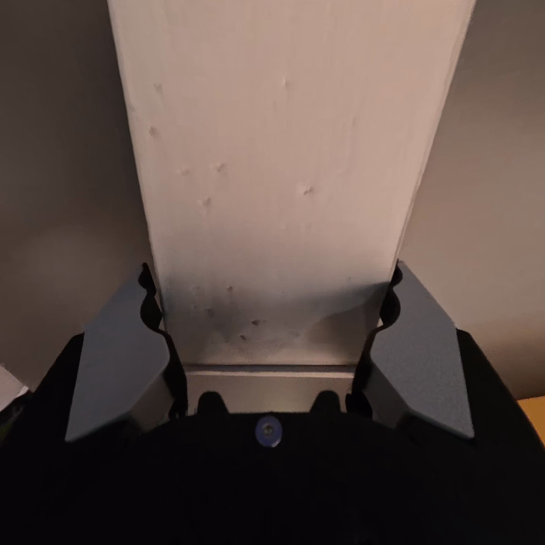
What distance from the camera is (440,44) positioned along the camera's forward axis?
2.70 inches

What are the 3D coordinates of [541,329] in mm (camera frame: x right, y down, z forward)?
(220, 46, 187)

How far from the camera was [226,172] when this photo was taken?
0.271 ft

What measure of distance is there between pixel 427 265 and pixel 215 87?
16.3 cm

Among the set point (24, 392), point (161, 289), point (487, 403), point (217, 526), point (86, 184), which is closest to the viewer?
point (217, 526)

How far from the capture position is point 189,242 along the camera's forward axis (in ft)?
0.305

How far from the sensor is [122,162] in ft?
0.417

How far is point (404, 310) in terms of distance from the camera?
0.289ft

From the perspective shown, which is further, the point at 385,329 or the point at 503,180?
the point at 503,180

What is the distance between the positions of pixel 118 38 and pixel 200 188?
4.6 cm

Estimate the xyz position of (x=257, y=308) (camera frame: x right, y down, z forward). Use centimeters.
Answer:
(-0.7, 1.7, 10.7)

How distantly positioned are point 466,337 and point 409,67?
0.291ft

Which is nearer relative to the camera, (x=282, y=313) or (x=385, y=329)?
(x=385, y=329)

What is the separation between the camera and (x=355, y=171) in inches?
3.28

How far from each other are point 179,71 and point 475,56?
14.3cm

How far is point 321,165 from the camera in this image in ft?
0.270

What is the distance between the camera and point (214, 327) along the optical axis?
0.362 ft

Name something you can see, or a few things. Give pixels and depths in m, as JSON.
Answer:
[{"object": "white box", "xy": [280, 147], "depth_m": 0.080}]
